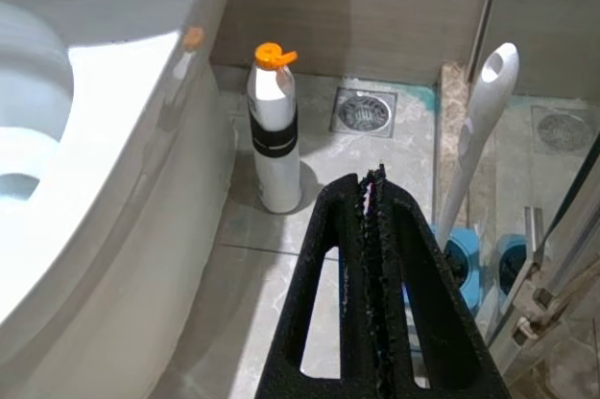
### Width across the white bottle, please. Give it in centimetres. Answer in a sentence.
The width across the white bottle works out to 6 cm.

